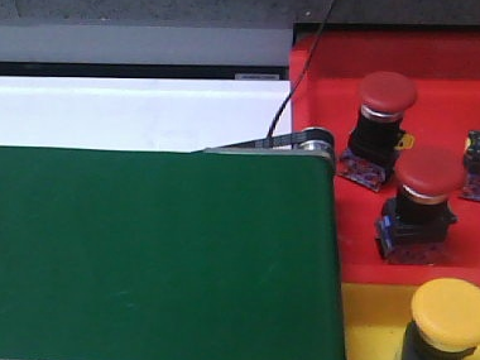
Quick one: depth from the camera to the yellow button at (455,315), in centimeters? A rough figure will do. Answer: 29 centimeters.
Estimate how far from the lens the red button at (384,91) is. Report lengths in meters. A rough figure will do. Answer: 0.40 meters.
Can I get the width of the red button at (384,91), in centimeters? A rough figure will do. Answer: 3 centimeters.
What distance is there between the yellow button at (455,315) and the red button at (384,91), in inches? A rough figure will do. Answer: 7 inches.
